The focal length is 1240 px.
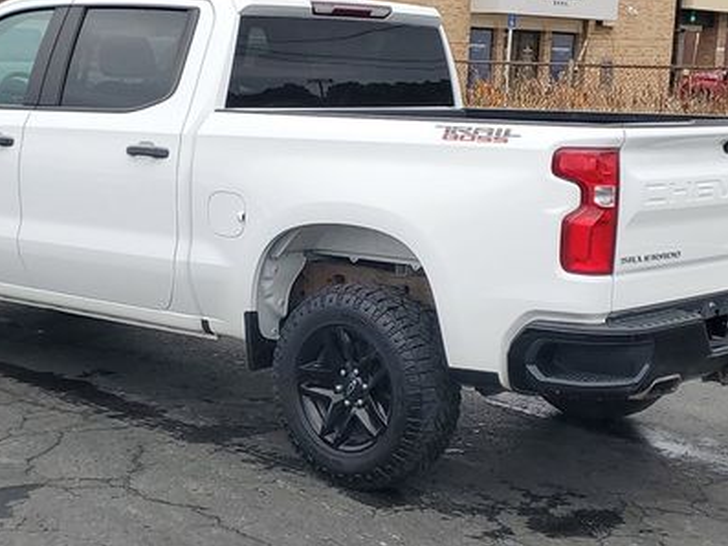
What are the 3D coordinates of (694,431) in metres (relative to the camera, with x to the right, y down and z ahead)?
(1.60, 0.77, 6.13)

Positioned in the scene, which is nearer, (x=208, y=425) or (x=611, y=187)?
(x=611, y=187)

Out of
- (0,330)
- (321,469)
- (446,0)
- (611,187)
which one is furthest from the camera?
(446,0)

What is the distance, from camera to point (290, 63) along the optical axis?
18.6ft

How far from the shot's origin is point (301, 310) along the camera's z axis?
502 cm

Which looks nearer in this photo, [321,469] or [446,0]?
[321,469]

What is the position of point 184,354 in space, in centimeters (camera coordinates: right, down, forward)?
(-103, 47, 708)

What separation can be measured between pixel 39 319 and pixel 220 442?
8.79 feet

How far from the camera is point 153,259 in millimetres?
5406

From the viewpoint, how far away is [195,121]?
5.27 metres

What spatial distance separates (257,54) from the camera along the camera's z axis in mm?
5540

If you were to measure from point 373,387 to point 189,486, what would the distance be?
0.84m

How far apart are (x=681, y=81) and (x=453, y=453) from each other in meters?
13.8

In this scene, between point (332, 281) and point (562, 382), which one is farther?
point (332, 281)

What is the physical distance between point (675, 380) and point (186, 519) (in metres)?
1.85

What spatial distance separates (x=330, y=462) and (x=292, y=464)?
0.40 metres

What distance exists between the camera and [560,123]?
4.52 m

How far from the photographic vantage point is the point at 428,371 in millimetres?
4668

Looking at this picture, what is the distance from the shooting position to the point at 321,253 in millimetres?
5247

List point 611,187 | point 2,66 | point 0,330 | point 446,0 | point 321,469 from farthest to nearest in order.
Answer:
1. point 446,0
2. point 0,330
3. point 2,66
4. point 321,469
5. point 611,187

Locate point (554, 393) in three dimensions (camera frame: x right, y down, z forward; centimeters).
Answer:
(67, 42, 443)

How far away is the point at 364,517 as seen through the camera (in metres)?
4.72

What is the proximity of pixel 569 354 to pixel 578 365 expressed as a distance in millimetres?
49
